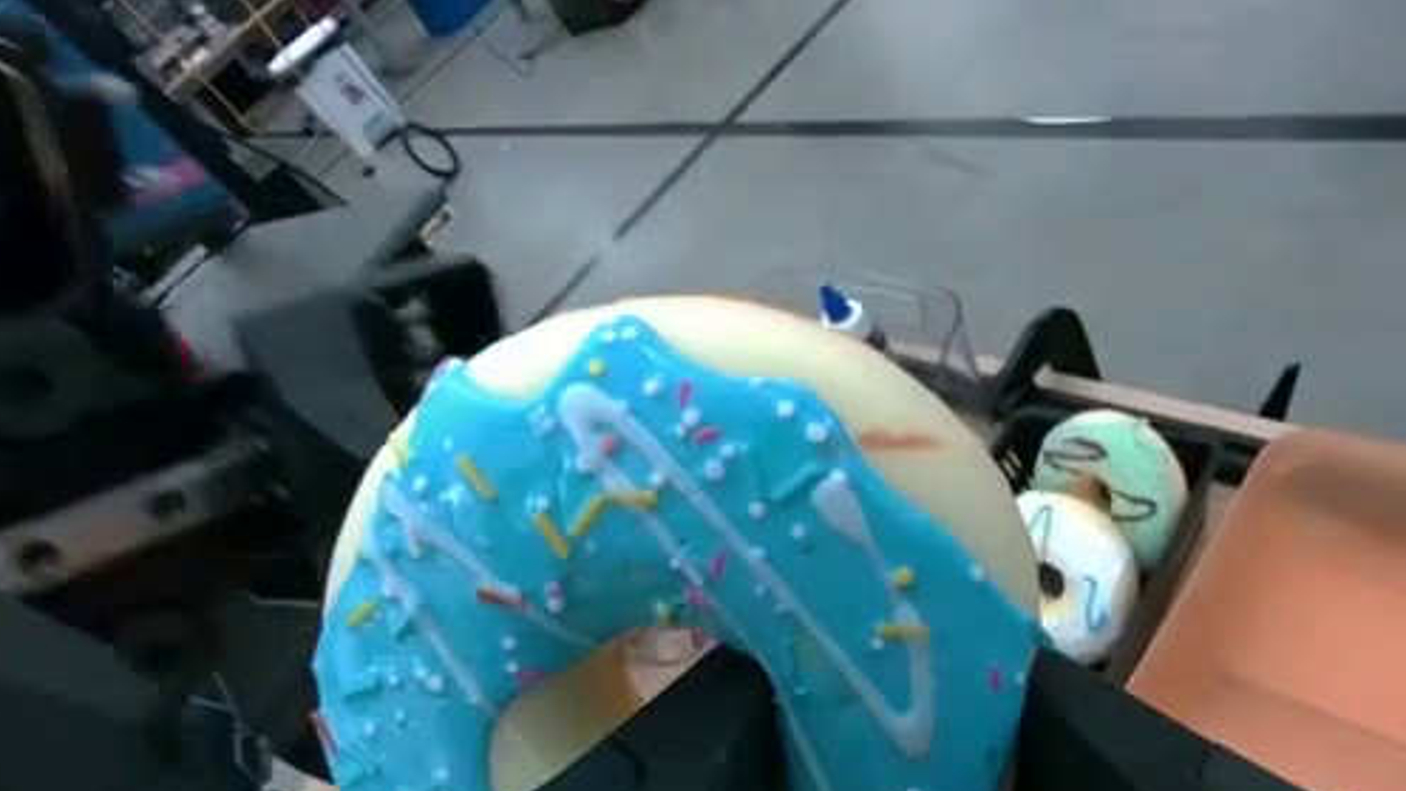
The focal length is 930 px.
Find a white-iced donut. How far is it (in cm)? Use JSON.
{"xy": [1081, 545], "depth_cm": 41.3}
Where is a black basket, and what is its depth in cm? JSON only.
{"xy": [1016, 440], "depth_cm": 49.0}
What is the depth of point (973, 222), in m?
2.227
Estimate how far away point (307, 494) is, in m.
0.165
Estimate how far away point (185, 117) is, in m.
0.643
